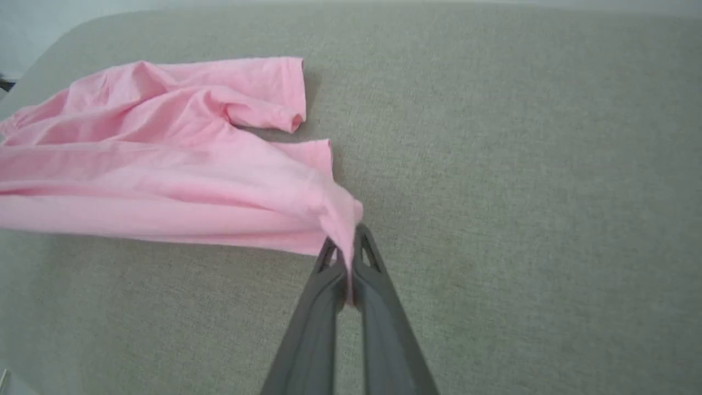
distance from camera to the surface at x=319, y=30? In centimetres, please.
29.1 centimetres
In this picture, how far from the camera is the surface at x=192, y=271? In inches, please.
7.7 inches
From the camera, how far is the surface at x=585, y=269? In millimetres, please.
152 millimetres
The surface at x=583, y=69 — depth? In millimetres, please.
213 millimetres
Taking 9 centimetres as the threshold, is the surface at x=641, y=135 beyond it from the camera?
yes
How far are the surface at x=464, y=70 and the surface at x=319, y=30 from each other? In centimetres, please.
16.2 centimetres
